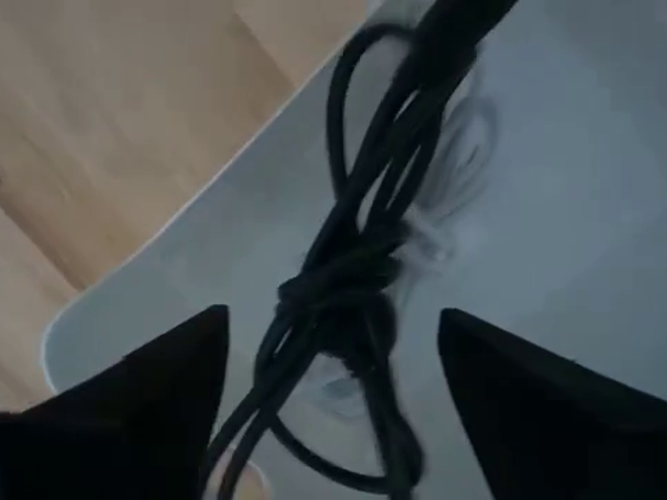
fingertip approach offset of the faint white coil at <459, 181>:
8 centimeters.
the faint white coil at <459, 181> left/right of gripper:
Right.
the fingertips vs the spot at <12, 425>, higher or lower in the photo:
Higher.
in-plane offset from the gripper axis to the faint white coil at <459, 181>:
5 centimeters right, then 2 centimeters up.
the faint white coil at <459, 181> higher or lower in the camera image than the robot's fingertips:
Higher.
